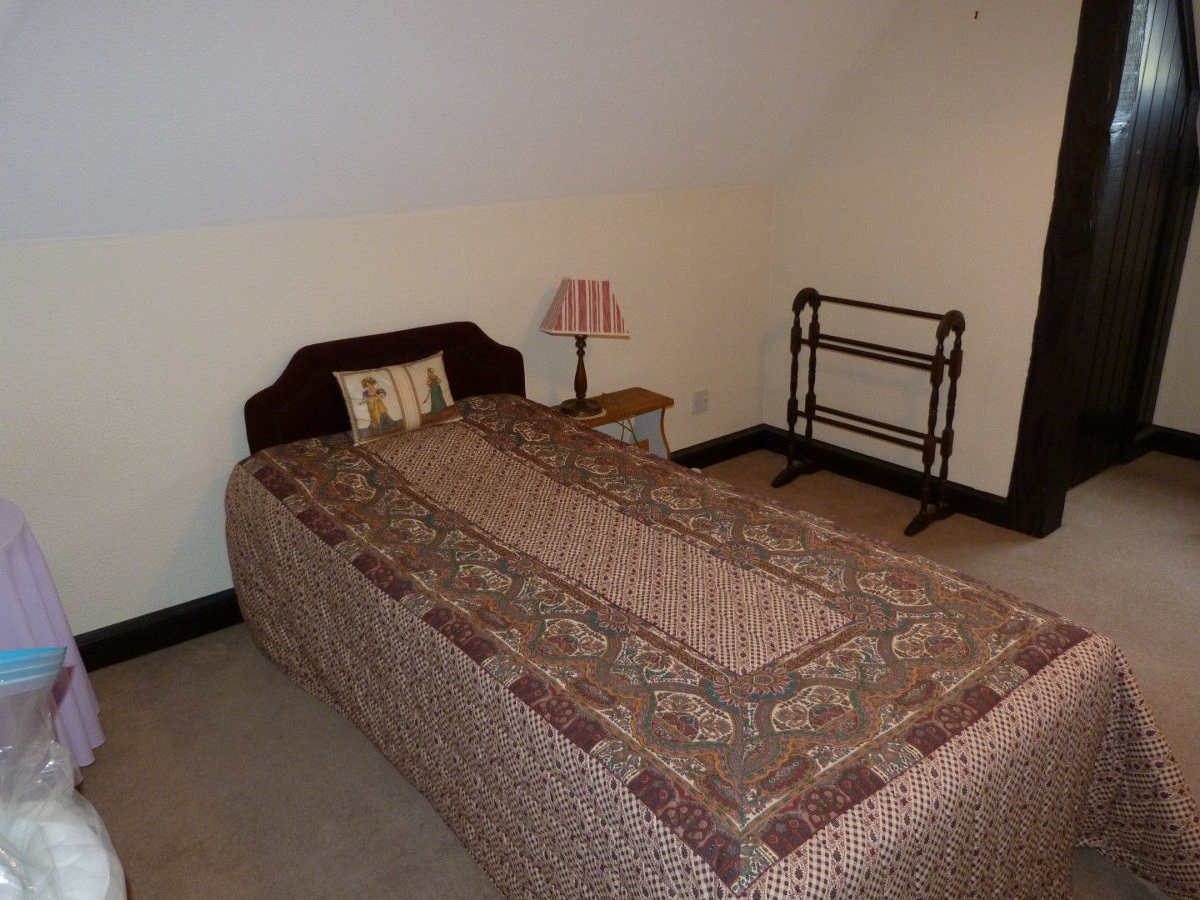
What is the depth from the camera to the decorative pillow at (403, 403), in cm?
253.8
